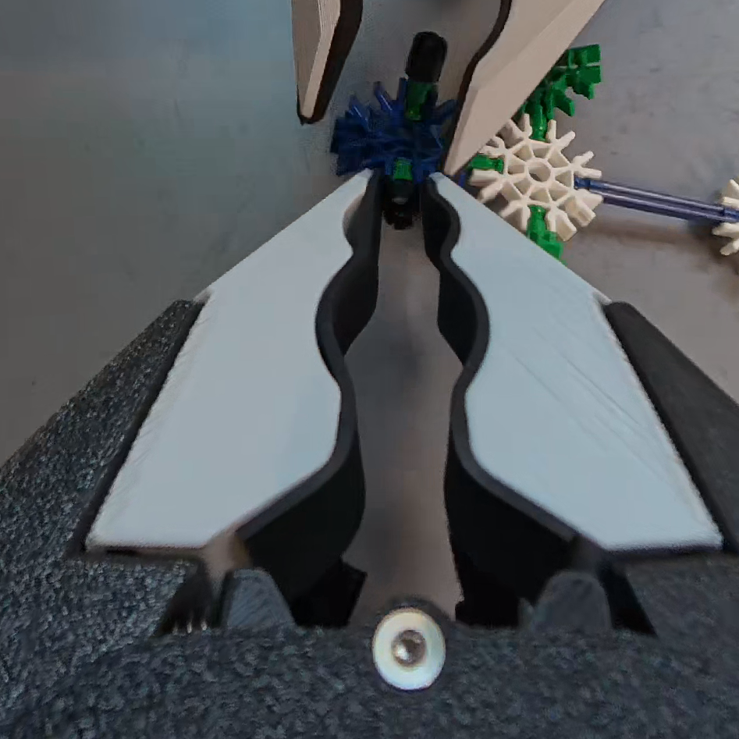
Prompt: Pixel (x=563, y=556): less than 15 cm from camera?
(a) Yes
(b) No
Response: (a) Yes

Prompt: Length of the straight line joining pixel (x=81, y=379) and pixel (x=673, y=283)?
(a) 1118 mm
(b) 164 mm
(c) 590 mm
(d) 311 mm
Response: (b) 164 mm

